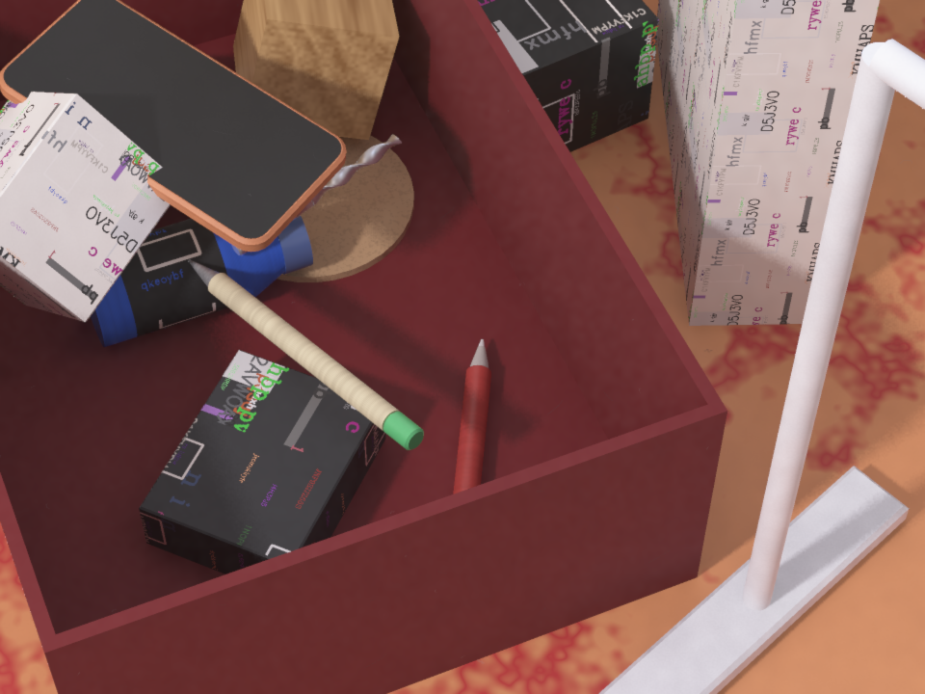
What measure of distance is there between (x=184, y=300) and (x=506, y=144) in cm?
15.7

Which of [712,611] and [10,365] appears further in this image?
[10,365]

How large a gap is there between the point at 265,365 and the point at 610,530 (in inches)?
7.00

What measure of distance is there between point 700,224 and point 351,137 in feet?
0.599

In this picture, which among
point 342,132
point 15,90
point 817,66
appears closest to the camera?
point 817,66

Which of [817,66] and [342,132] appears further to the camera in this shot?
[342,132]

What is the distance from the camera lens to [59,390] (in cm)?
90.4

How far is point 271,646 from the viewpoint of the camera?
752 mm

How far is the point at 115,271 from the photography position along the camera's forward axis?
0.851 meters

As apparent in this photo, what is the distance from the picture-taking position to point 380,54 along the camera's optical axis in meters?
0.937

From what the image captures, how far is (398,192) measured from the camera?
3.179ft

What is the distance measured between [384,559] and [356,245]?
0.247 m

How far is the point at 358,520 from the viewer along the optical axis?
863mm

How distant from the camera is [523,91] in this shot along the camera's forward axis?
33.58 inches

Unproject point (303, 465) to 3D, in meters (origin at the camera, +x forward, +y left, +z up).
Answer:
(0.846, 0.066, -0.049)

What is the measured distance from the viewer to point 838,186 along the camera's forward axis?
0.626m

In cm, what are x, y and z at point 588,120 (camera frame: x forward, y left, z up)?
(98.2, -6.0, 10.8)
